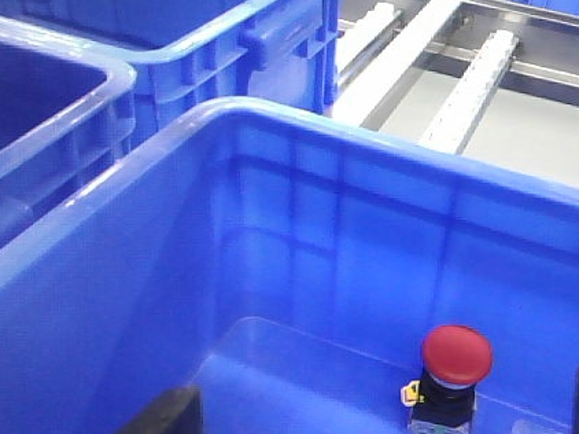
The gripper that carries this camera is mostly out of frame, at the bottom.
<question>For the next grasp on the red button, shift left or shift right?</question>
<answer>Right.</answer>
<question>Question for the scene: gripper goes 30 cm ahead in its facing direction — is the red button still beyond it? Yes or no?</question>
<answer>No.</answer>
